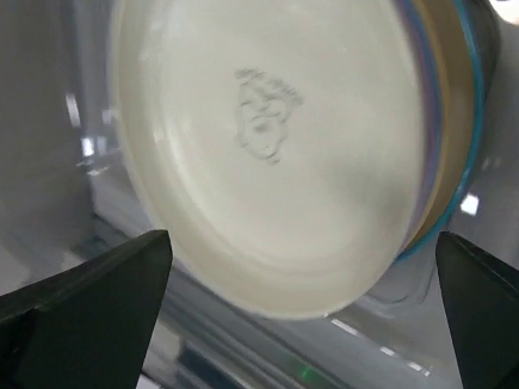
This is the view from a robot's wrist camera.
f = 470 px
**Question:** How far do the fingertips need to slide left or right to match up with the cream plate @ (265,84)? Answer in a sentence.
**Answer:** I'd say 0.8 in to the left.

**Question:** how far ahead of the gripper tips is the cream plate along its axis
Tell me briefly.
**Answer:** 3.5 in from the fingertips.

